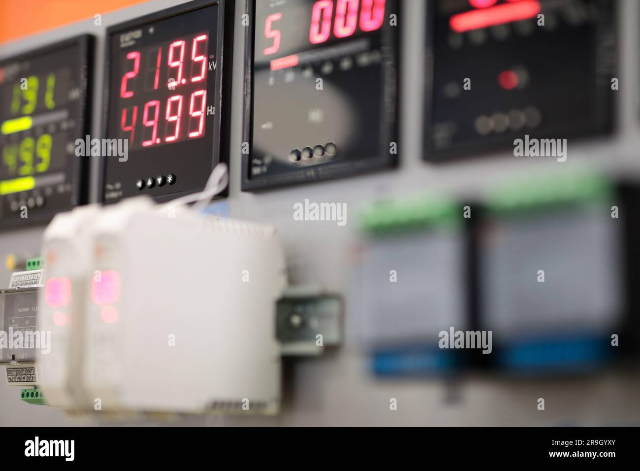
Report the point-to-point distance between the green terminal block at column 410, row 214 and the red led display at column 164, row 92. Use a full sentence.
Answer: Measured point to point, the green terminal block at column 410, row 214 and the red led display at column 164, row 92 are 7.0in apart.
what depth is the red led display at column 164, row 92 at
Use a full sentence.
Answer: The estimated depth of the red led display at column 164, row 92 from the camera is 26.4in.
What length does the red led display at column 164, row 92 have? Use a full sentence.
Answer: Based on the photo, the length of the red led display at column 164, row 92 is estimated at 2.6in.
